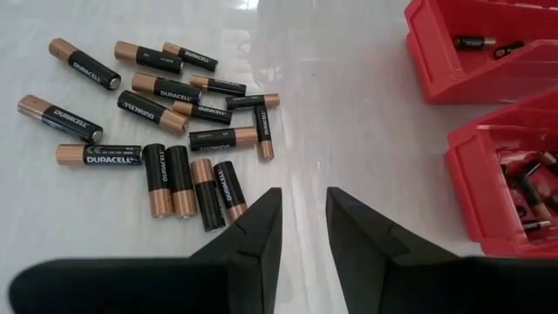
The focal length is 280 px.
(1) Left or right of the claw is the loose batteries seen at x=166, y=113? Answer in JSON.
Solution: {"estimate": "left"}
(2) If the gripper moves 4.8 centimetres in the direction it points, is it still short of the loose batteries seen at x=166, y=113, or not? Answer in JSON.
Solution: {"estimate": true}
